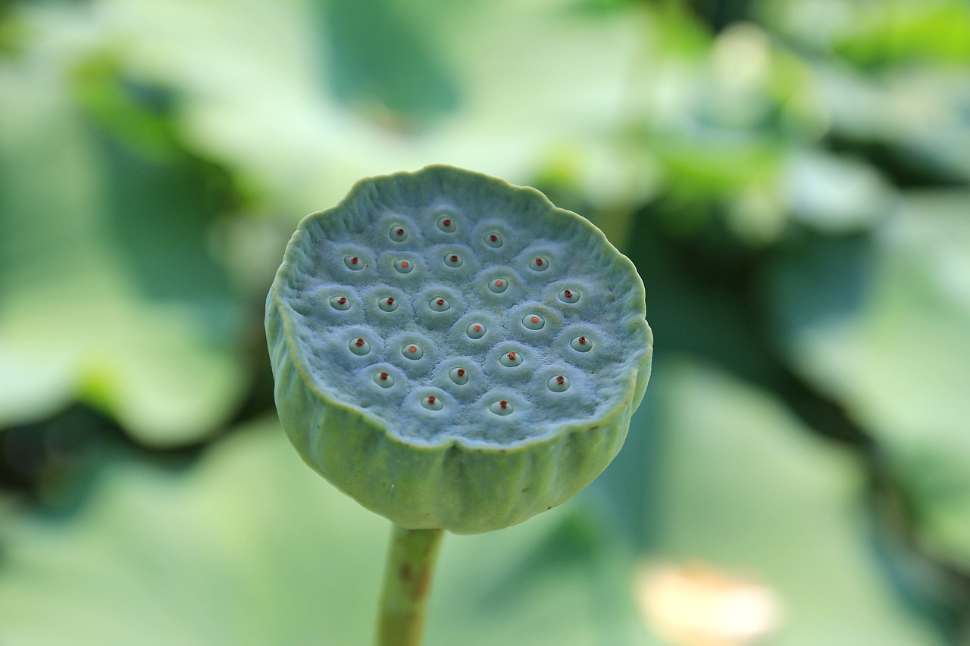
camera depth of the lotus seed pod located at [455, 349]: 13.4 inches
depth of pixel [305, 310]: 13.2 inches
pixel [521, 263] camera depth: 13.7 inches
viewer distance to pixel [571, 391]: 13.1 inches
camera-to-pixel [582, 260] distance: 13.7 inches
